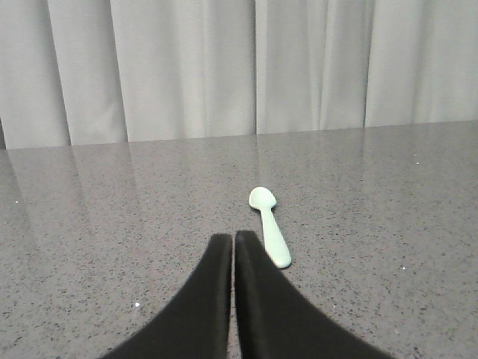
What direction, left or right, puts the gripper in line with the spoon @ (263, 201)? right
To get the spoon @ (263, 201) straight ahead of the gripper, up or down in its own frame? down
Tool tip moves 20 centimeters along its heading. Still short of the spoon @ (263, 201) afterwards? yes
